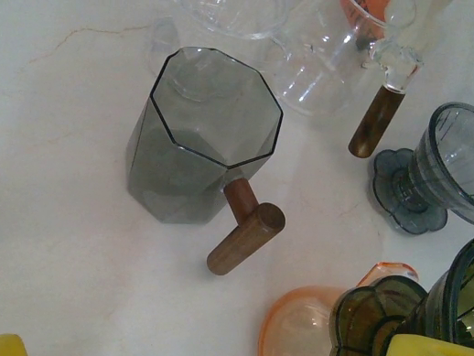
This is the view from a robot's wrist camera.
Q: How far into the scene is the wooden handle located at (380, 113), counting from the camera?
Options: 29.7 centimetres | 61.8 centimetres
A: 29.7 centimetres
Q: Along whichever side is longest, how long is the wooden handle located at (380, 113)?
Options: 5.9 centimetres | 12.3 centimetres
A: 5.9 centimetres
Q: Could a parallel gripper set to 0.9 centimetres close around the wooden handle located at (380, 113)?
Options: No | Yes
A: No
